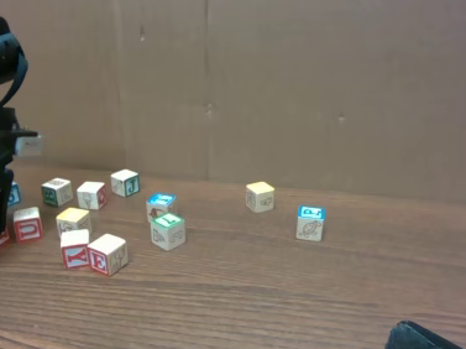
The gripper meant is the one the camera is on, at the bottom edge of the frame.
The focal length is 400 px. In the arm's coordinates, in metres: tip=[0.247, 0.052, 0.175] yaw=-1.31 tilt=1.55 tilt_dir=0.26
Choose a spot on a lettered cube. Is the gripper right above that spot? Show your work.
Lettered cube: at (109, 248)
Spot straight below the gripper: below the image
Error right in the image ≈ -0.094 m
Error up in the image ≈ 0.284 m
Image right, in the arm's axes = (cos(yaw), sin(yaw)) = (cos(-1.31), sin(-1.31)) = (0.258, -0.966)
Image up, in the arm's axes = (-sin(yaw), cos(yaw)) = (0.966, 0.258)
Move = error right · image right + error up · image up = -0.094 · (0.258, -0.966) + 0.284 · (0.966, 0.258) = (0.250, 0.164) m
Goal = tip + move = (0.247, 0.052) + (0.250, 0.164) = (0.497, 0.216) m
Length of the move = √(0.250² + 0.164²) = 0.299 m
Lined up (within 0.02 m)? 0.299 ≥ 0.02, so no
